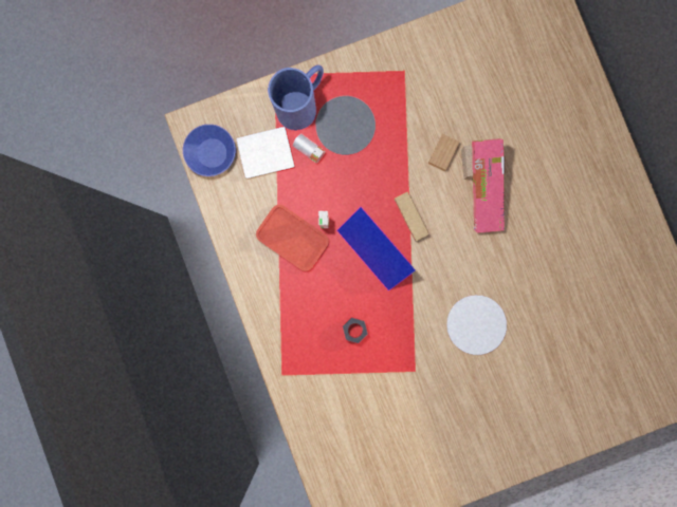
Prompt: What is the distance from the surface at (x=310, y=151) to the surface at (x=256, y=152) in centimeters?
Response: 9 cm.

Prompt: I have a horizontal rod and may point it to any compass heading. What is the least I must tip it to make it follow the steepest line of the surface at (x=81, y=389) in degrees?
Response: 90°.

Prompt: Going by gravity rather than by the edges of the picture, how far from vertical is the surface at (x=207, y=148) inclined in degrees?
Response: 90°.

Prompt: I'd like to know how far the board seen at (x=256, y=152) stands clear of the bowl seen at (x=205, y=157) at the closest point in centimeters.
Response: 1 cm.

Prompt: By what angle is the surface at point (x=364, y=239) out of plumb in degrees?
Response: 43°.

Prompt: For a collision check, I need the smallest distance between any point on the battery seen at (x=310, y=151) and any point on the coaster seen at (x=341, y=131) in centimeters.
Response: 1 cm.

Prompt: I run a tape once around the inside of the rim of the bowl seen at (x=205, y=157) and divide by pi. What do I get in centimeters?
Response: 9 cm.

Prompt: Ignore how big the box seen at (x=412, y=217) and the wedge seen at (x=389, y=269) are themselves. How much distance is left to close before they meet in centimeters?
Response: 4 cm.

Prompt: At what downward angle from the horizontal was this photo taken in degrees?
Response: 87°.

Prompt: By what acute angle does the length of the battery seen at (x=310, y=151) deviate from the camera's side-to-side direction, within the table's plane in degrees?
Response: 37°.

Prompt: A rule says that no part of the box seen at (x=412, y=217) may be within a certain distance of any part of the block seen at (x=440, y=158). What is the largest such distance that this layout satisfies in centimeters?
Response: 6 cm.

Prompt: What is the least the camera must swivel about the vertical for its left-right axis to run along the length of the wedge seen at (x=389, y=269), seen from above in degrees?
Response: 49°.

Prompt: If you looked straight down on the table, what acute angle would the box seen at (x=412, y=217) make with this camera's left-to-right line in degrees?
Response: 64°.

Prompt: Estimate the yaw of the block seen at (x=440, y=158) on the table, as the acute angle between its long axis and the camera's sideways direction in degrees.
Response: 64°.

